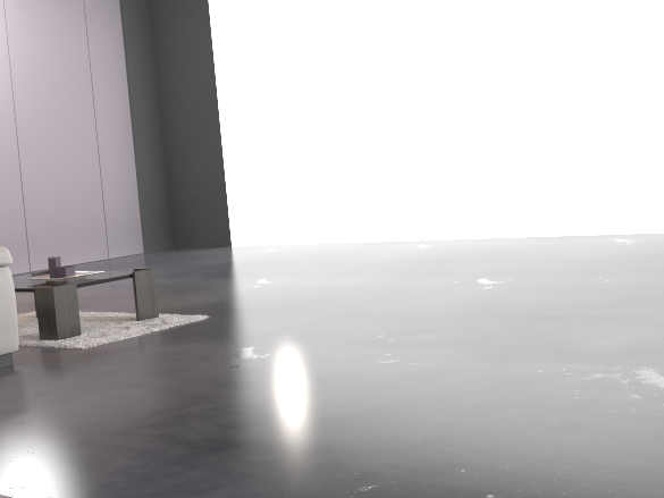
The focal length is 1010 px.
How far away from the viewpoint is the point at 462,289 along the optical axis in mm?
5666

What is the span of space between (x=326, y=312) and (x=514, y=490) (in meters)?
2.97

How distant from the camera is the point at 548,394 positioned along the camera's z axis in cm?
315

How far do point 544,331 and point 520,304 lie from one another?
773mm

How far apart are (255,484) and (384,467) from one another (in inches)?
12.6

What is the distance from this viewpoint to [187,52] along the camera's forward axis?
418 inches

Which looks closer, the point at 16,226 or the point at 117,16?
the point at 16,226

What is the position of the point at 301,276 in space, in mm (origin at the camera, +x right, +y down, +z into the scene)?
(-218, 189, 7080)

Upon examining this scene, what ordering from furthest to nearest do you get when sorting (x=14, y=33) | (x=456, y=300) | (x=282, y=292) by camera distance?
(x=14, y=33)
(x=282, y=292)
(x=456, y=300)

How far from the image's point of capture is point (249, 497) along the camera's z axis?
2.38 m

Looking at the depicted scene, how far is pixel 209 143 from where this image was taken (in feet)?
34.8

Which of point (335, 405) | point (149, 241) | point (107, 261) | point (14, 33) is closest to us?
point (335, 405)

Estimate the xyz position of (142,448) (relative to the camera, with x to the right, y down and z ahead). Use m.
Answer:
(-0.54, 0.57, 2.87)

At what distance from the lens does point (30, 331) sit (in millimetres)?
5356

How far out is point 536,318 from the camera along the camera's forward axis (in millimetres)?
4541

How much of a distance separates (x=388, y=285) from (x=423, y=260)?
4.40 ft

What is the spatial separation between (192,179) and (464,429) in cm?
829

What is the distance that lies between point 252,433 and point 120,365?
1.41 metres

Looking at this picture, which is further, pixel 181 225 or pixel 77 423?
pixel 181 225

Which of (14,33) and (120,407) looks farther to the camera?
(14,33)

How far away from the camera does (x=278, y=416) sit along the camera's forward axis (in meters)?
3.12

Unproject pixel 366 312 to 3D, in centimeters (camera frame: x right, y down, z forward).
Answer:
(17, 32, 512)

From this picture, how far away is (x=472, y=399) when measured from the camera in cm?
315
